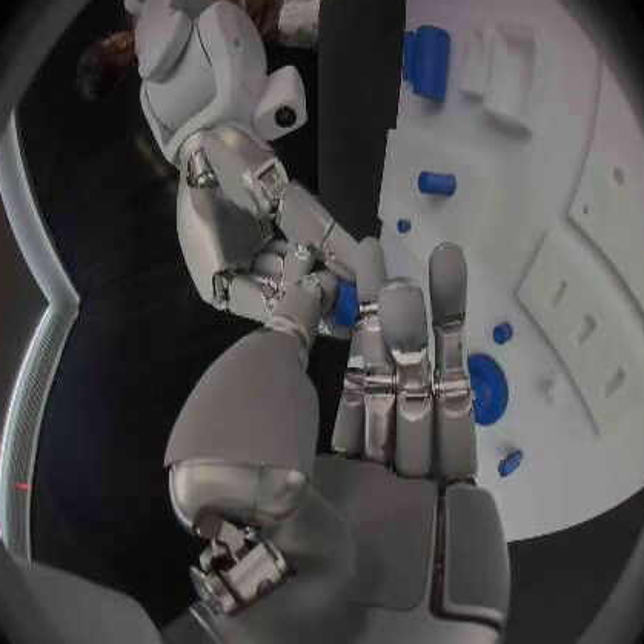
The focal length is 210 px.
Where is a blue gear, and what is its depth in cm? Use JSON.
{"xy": [483, 388], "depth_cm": 16.7}
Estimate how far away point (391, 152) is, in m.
0.224
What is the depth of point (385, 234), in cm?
30.9
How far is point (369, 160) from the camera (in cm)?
30.2
